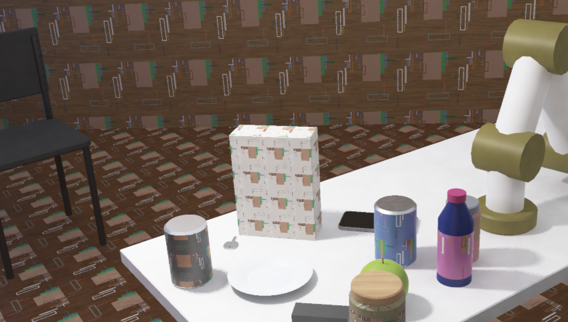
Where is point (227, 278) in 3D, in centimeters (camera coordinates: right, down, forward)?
(-10.0, 20.6, 121.7)

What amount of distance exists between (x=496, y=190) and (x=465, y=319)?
0.321m

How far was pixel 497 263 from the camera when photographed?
1.204 metres

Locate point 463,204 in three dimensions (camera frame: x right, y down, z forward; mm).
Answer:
(287, 70, 1107)

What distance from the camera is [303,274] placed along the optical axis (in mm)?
1189

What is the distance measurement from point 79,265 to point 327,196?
5.010 feet

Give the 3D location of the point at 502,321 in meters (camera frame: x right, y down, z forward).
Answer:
(0.693, 0.510, 2.195)

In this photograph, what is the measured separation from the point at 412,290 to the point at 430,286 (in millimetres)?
32

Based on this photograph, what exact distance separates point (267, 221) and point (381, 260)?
1.003 ft

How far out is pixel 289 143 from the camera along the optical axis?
49.55 inches

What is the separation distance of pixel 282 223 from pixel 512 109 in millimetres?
475

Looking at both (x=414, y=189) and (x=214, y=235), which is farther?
(x=414, y=189)

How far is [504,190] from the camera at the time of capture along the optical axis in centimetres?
128.5

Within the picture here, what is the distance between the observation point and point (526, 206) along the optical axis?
1.321 meters

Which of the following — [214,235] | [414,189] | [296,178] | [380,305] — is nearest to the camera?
[380,305]

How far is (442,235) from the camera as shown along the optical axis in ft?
3.685

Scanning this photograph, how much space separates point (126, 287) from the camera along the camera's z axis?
252.9 centimetres

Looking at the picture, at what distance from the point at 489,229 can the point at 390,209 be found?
0.243 m

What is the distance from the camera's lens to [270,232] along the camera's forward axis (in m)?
1.342

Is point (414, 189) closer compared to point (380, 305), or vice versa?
point (380, 305)

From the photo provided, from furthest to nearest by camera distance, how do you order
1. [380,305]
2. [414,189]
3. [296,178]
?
[414,189]
[296,178]
[380,305]

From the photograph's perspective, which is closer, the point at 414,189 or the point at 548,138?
the point at 548,138

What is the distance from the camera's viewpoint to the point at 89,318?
2.356 meters
